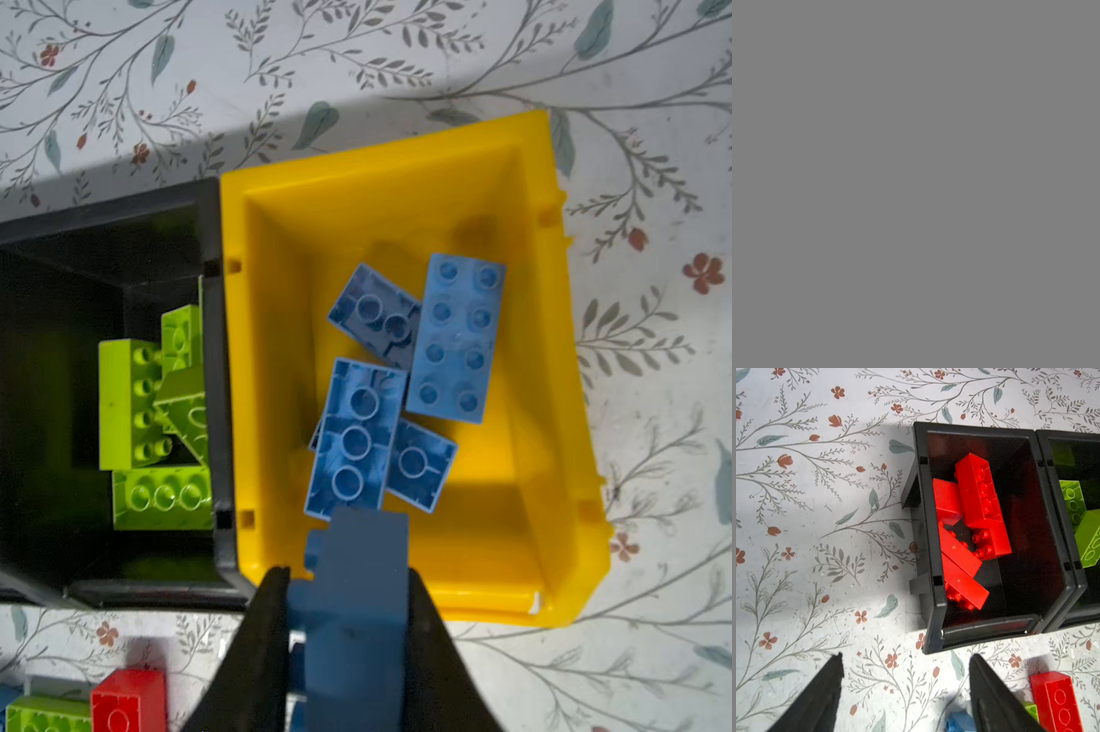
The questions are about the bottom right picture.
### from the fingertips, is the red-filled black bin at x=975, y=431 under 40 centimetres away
yes

